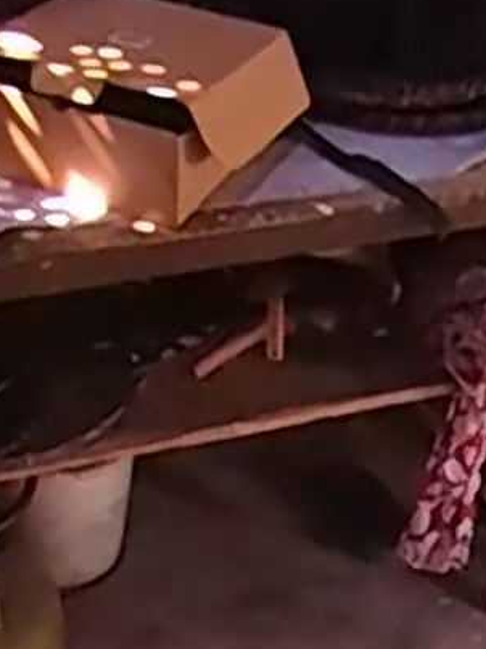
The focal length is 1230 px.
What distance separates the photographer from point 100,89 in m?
1.213

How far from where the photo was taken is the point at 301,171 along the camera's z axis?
1.366 m

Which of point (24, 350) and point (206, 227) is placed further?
point (24, 350)

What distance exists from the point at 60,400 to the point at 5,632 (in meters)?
0.368

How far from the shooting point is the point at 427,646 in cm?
185.9

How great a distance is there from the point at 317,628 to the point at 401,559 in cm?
16.1

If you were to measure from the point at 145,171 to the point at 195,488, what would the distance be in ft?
2.844

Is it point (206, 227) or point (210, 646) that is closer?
point (206, 227)

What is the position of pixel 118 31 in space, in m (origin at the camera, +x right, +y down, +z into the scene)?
(-0.140, -0.324, 1.426)

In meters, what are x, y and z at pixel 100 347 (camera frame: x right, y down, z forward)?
(-0.170, 0.027, 1.477)

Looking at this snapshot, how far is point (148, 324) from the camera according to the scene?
1483 millimetres

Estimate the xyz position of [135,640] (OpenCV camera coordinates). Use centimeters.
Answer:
(-15.5, 45.8, 175.4)

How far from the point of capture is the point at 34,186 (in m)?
1.245

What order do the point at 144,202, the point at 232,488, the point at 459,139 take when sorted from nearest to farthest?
1. the point at 144,202
2. the point at 459,139
3. the point at 232,488

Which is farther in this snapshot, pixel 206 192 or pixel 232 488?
pixel 232 488

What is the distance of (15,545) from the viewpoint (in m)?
1.608

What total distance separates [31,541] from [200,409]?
32.8 centimetres

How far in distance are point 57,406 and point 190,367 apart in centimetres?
16.9

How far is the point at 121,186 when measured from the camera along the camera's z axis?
1236 mm

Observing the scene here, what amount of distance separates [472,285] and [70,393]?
52.4 cm

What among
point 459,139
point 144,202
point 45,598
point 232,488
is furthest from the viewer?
point 232,488

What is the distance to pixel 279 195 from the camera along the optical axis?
135.3cm

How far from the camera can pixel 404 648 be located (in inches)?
72.78
